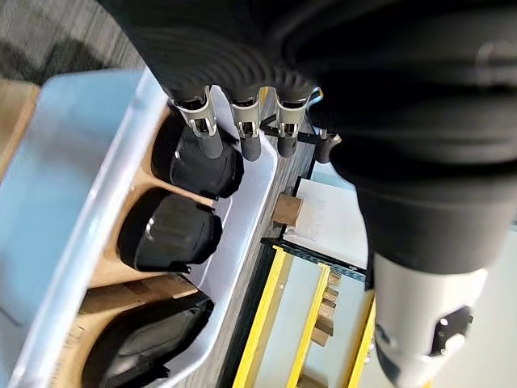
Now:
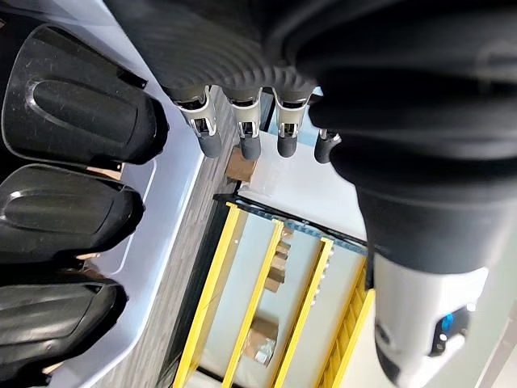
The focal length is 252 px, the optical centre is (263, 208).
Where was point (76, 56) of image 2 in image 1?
hidden
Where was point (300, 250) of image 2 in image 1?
[349, 298]
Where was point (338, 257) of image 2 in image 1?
hidden
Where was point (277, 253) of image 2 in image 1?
[324, 300]
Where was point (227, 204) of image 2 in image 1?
[273, 247]
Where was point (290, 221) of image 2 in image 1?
[337, 266]
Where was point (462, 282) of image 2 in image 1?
on the gripper
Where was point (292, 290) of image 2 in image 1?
[342, 346]
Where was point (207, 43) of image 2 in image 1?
on the gripper
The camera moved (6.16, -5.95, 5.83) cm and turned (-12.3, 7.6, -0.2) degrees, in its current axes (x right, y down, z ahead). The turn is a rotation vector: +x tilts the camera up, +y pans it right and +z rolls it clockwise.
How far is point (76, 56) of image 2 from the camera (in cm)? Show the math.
Match in image 1: hidden, so can't triangulate
Estimated depth ≈ 26.7 cm
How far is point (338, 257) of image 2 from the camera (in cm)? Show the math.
Match in image 1: hidden, so can't triangulate
Estimated depth ≈ 145.9 cm
